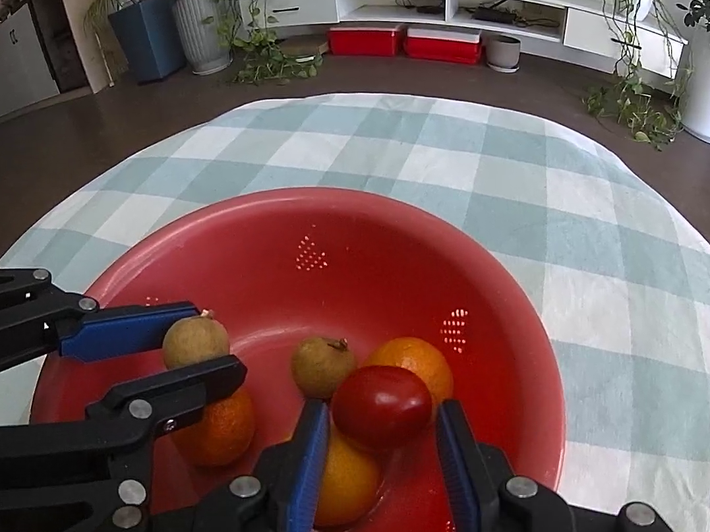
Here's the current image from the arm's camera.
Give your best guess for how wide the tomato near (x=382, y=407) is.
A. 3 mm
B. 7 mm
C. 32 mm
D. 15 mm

C

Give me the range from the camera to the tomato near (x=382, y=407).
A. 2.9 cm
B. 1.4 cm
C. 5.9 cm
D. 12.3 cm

D

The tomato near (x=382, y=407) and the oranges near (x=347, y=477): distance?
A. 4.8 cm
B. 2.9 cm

B

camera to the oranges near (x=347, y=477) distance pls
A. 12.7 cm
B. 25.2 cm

A

